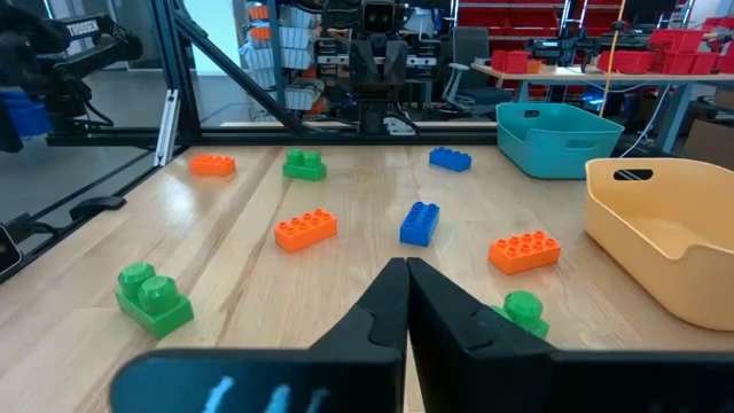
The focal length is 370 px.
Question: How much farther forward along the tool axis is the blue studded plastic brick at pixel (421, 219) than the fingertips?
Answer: ~11.3 in

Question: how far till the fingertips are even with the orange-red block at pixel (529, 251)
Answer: ~8.9 in

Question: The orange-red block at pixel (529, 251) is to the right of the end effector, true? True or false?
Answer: true

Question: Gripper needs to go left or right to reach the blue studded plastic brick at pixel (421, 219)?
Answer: right

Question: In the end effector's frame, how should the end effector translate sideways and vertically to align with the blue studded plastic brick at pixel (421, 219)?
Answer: right: 1.8 in and down: 4.0 in

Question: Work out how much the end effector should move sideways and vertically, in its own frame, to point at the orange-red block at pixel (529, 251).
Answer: right: 5.7 in and down: 4.4 in

